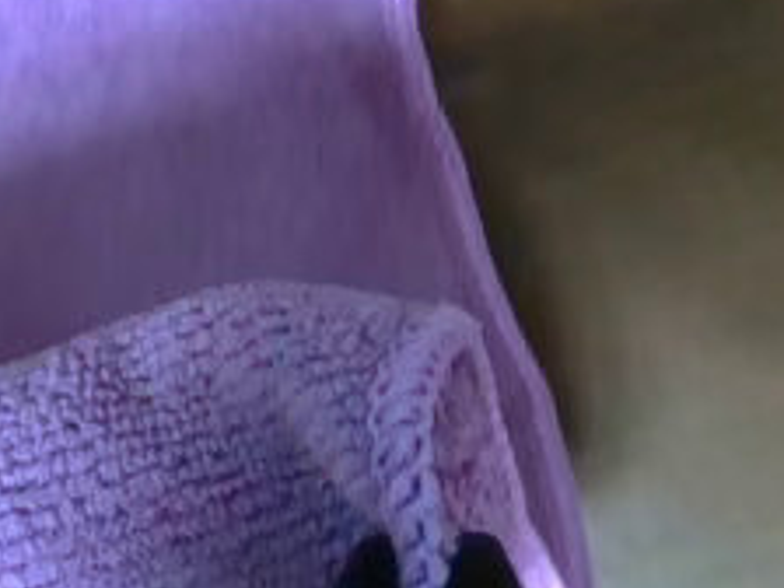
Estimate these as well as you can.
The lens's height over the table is 7.1 in.
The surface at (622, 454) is 0.0 in above the table.
